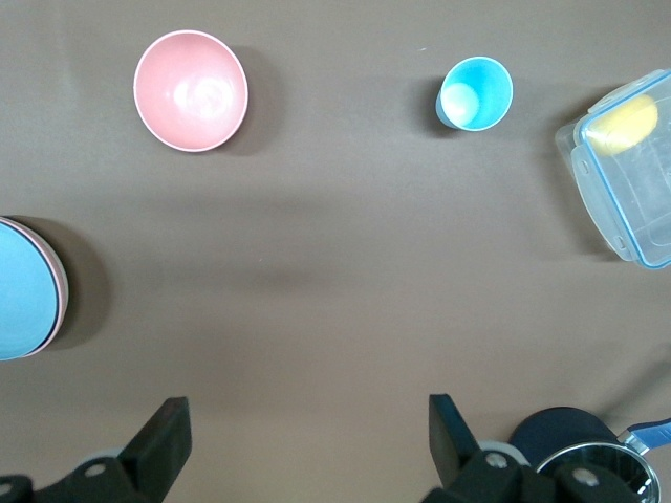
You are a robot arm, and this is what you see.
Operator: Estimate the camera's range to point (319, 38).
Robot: Looks like 0.503 metres.
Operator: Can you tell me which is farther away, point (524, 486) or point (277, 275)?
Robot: That's point (277, 275).
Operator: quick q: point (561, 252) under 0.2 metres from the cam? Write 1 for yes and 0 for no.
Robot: 0
